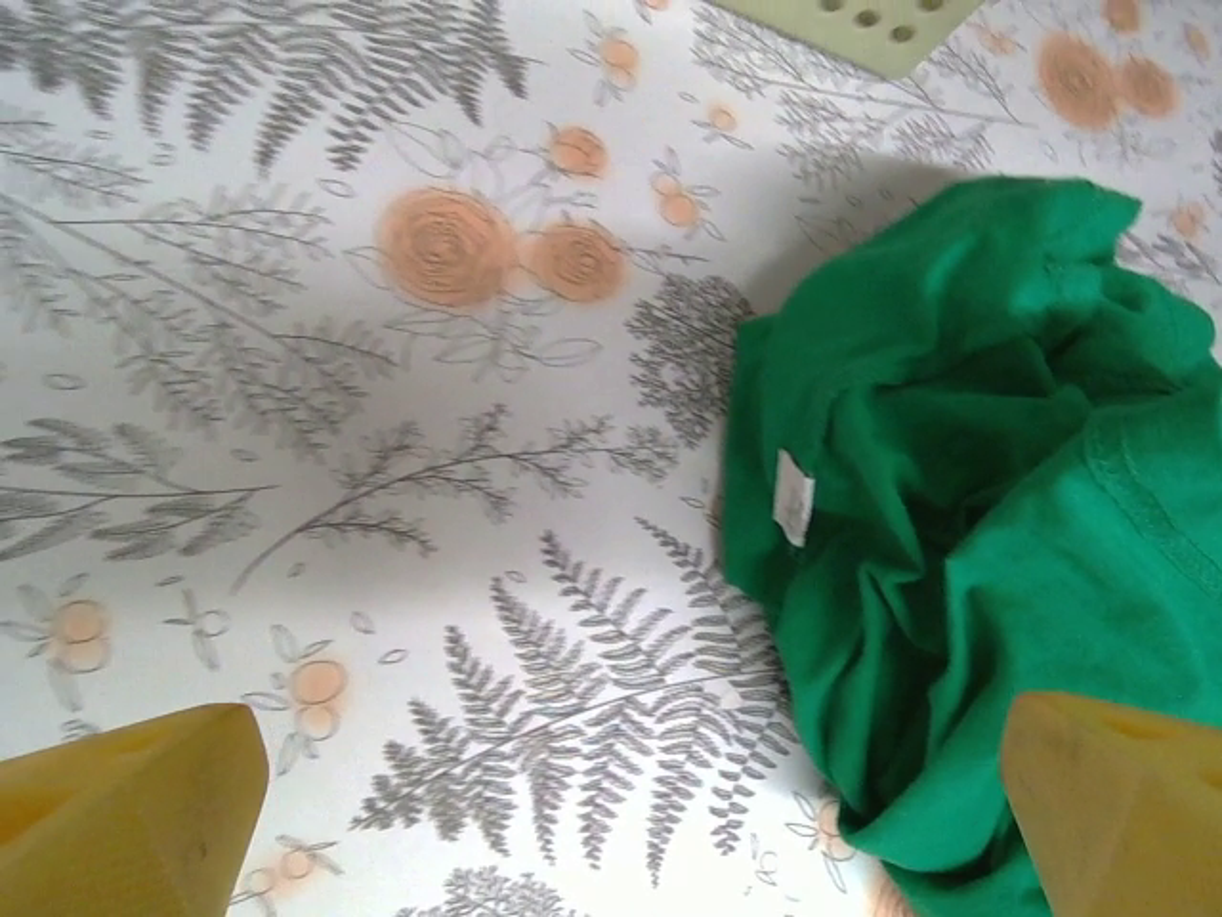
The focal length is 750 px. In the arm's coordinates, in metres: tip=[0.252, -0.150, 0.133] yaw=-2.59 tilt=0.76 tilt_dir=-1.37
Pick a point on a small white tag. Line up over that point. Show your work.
Small white tag: at (795, 488)
Where the gripper would land: (497, 688)
Offset right in the picture ~ 0.071 m
Offset up in the picture ~ 0.051 m
Picture right, in the arm's axes = (cos(yaw), sin(yaw)) = (cos(-2.59), sin(-2.59)) = (-0.852, -0.524)
Picture up, in the arm's axes = (-sin(yaw), cos(yaw)) = (0.524, -0.852)
Move = offset right * picture right + offset up * picture up = 0.071 * (-0.852, -0.524) + 0.051 * (0.524, -0.852) = (-0.034, -0.081) m
Goal = tip + move = (0.252, -0.150) + (-0.034, -0.081) = (0.218, -0.231) m
Length of the move = sqrt((-0.034)**2 + (-0.081)**2) = 0.088 m
Lined up to begin with (within 0.02 m)? 0.088 >= 0.02, so no
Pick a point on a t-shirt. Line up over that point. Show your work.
T-shirt: at (995, 400)
Where the gripper would land: (497, 688)
Offset right in the picture ~ 0.104 m
Offset up in the picture ~ 0.065 m
Picture right, in the arm's axes = (cos(yaw), sin(yaw)) = (cos(-2.59), sin(-2.59)) = (-0.852, -0.524)
Picture up, in the arm's axes = (-sin(yaw), cos(yaw)) = (0.524, -0.852)
Move = offset right * picture right + offset up * picture up = 0.104 * (-0.852, -0.524) + 0.065 * (0.524, -0.852) = (-0.055, -0.110) m
Goal = tip + move = (0.252, -0.150) + (-0.055, -0.110) = (0.197, -0.260) m
Length of the move = sqrt((-0.055)**2 + (-0.110)**2) = 0.123 m
Lined up to begin with (within 0.02 m)? 0.123 >= 0.02, so no
